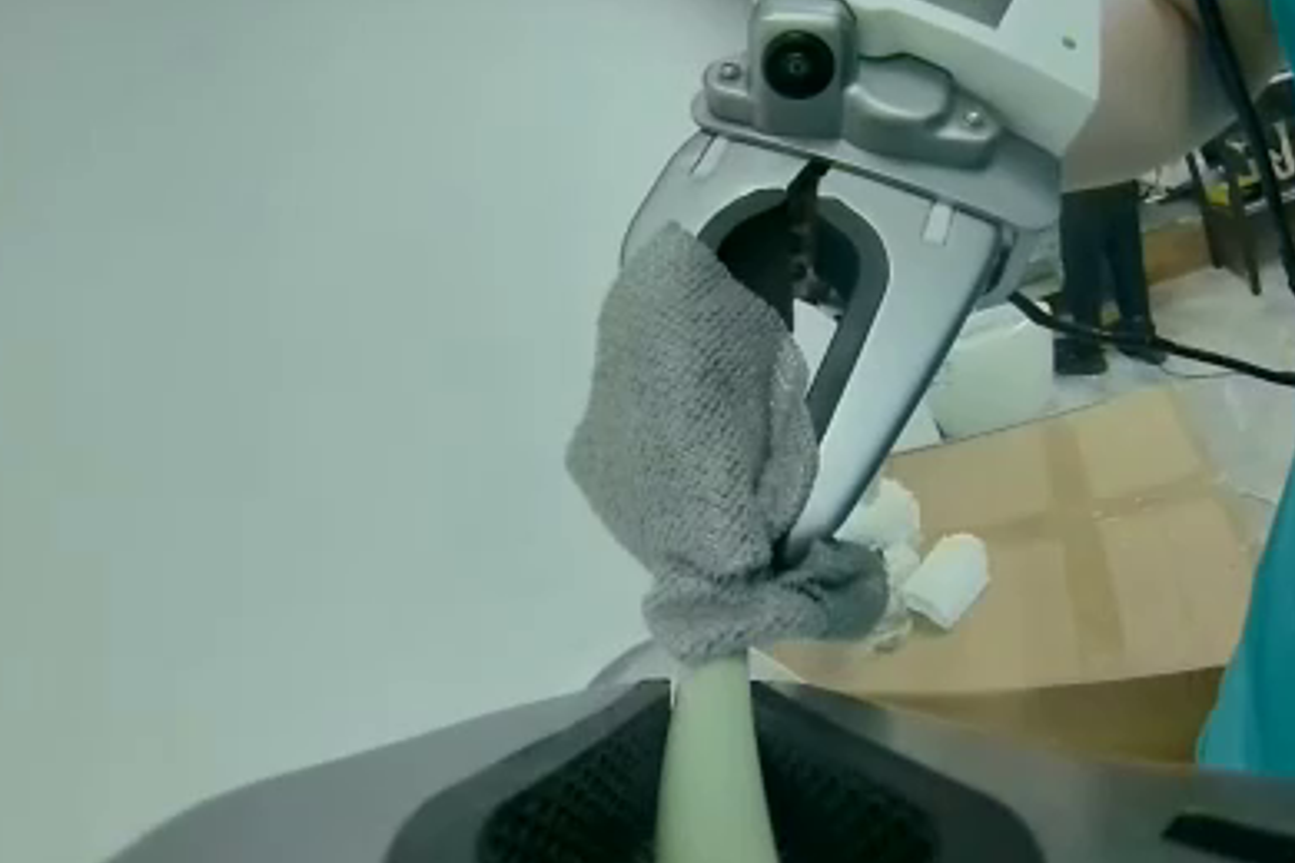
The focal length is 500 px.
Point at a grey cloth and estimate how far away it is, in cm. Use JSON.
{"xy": [698, 446], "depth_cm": 10.3}
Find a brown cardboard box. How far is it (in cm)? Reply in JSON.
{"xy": [1097, 642], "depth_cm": 46.6}
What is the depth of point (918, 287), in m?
0.111
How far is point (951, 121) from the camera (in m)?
0.106
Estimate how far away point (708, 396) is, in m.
0.106
